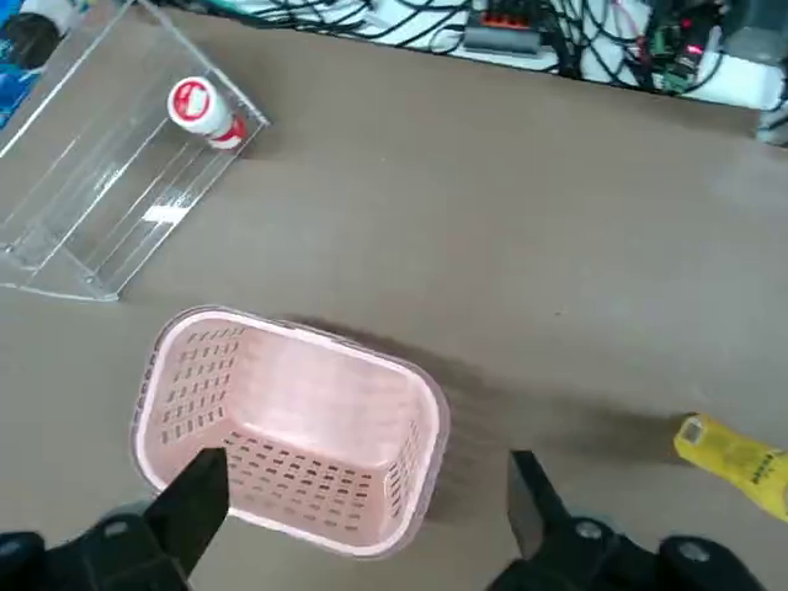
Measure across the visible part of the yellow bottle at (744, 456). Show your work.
Real size: about 5.1 cm
Edges: (729, 481), (754, 440)
Apparent size = sqrt((754 - 729)^2 + (481 - 440)^2) = 48 px
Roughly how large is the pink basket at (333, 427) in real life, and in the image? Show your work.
Real size: about 29.7 cm
Edges: (145, 378), (435, 478)
Apparent size = sqrt((435 - 145)^2 + (478 - 378)^2) = 307 px
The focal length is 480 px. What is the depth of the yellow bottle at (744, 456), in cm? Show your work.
Depth = focal length * real size / apparent size = 480 * 5.1 / 48 = 51.0 cm
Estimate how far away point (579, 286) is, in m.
0.613
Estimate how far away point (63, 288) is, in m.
0.644
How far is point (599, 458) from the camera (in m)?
0.618
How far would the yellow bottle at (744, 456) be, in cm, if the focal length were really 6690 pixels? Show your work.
Depth = focal length * real size / apparent size = 6690 * 5.1 / 48 = 710.8 cm
